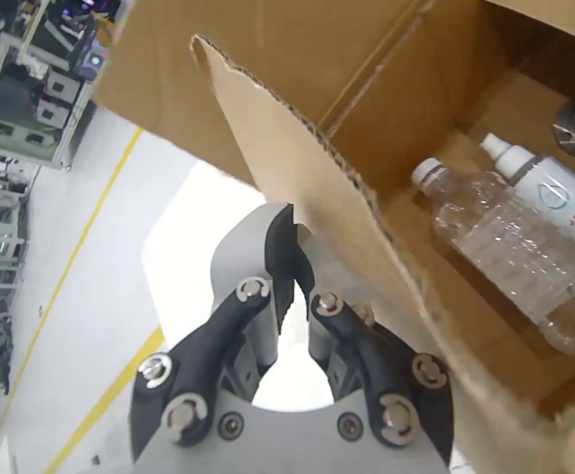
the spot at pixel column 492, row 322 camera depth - 24cm
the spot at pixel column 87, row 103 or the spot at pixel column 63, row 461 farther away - the spot at pixel column 87, row 103
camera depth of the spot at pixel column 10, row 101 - 259cm
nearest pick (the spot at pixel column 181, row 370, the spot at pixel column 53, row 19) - the spot at pixel column 181, row 370
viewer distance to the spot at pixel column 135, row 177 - 206cm
